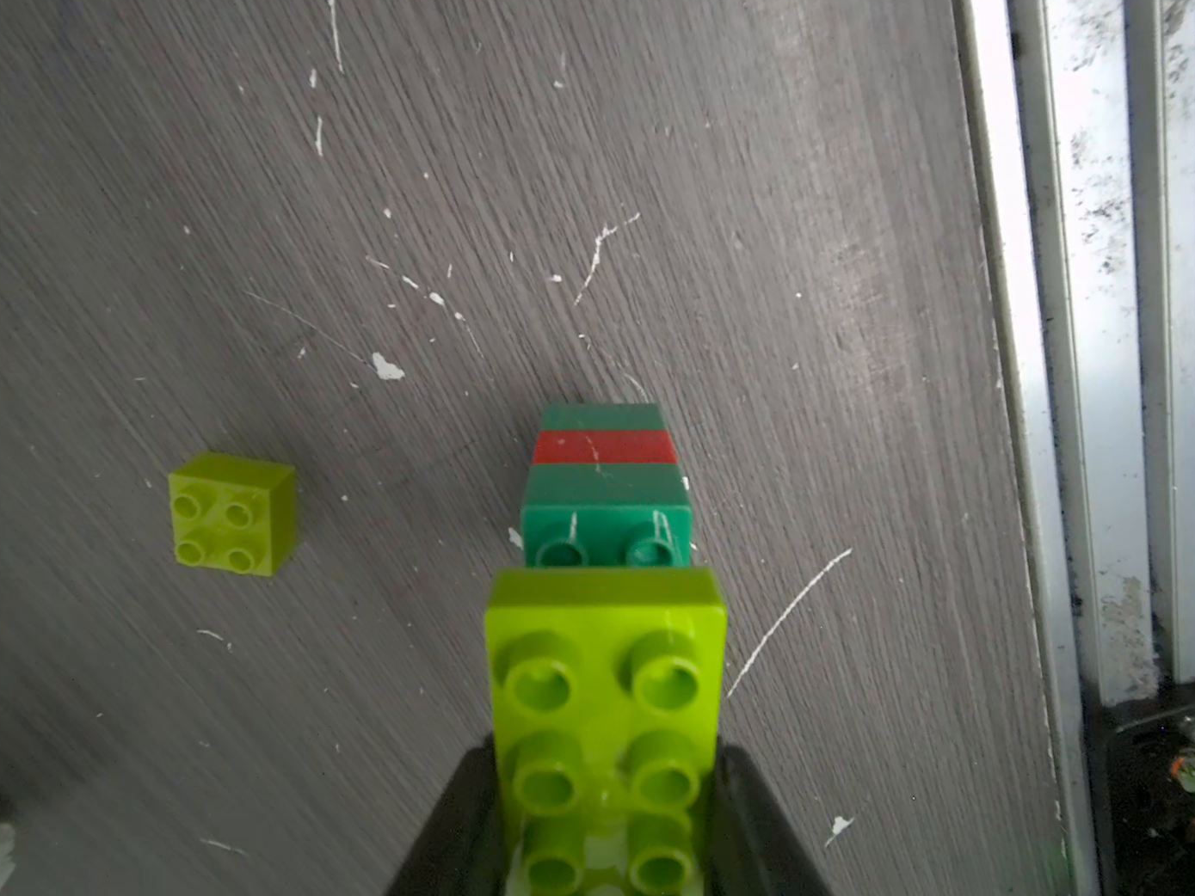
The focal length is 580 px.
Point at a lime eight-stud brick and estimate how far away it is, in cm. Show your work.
Position in the image: (605, 642)
Edges: (498, 766), (712, 762)
Span in the image = √((712 − 498)² + (766 − 762)²) = 214 px
True span ≈ 2.8 cm
Distance from the camera = focal length × true span ÷ span in the image = 580 × 2.8 ÷ 214 = 7.6 cm
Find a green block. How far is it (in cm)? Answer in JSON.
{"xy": [231, 495], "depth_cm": 18.9}
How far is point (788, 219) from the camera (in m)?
0.177
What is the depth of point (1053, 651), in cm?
23.5
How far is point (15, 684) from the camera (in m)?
0.237
